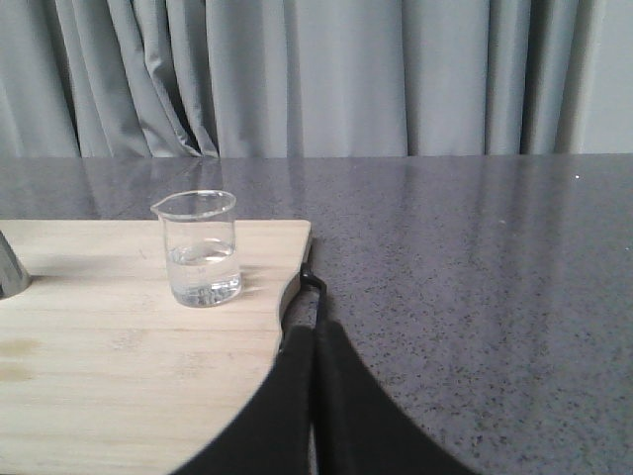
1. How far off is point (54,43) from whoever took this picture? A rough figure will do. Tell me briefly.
Point (54,43) sits 30 inches from the camera.
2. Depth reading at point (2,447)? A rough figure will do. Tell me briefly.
Measured from the camera, point (2,447) is 8 inches away.
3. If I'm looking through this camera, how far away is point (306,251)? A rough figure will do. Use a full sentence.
From the look of it, point (306,251) is 15 inches from the camera.
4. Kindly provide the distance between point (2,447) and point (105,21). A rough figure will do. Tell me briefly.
Going straight from point (2,447) to point (105,21) covers 26 inches.
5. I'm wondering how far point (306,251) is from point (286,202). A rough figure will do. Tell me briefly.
distance from point (286,202) to point (306,251) is roughly 7 inches
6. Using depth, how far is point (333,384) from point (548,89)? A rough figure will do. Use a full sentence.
A string stretched from point (333,384) to point (548,89) would measure 28 inches.
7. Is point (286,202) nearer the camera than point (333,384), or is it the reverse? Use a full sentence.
Between point (286,202) and point (333,384), the one more in the foreground is point (333,384).
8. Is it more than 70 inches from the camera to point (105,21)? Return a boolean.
false
